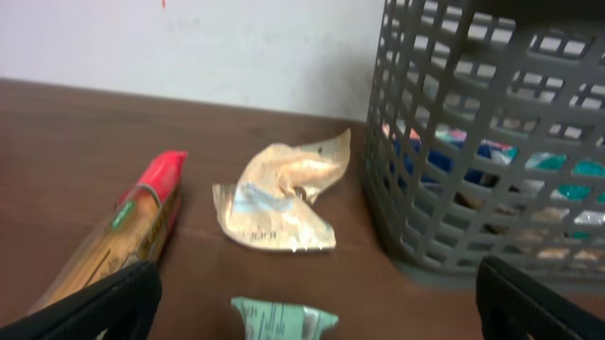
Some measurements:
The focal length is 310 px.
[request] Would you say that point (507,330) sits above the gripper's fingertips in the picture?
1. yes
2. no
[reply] 2.
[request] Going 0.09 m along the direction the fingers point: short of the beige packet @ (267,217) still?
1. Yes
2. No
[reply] 1.
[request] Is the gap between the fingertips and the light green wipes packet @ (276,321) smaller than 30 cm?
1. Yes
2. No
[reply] 1.
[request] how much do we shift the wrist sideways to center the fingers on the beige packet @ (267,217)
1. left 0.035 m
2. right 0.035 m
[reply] 1.
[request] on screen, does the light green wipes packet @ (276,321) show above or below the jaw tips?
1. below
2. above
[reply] 1.
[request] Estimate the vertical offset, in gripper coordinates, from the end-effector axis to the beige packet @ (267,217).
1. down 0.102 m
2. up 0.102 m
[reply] 1.
